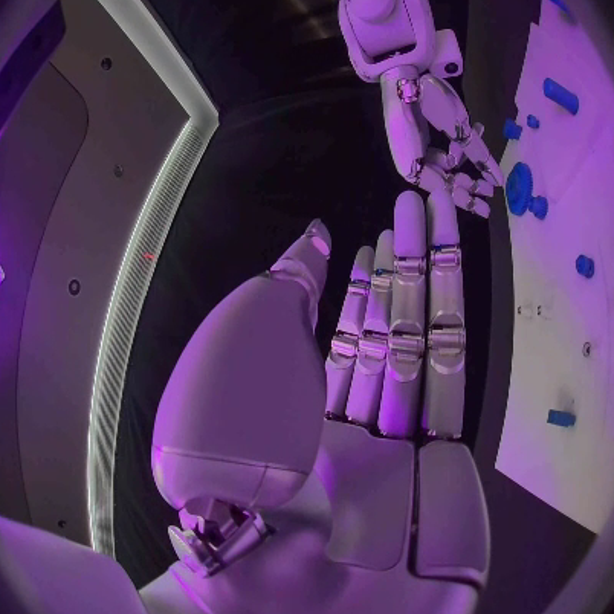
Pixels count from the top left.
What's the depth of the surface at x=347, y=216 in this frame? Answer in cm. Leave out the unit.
65.3
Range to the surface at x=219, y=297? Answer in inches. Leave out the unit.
31.3
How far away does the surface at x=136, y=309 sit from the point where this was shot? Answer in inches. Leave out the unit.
40.3
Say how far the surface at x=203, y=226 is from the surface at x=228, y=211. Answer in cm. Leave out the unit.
16.8
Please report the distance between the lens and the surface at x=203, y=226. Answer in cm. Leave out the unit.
95.1
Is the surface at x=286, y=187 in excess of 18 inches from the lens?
yep
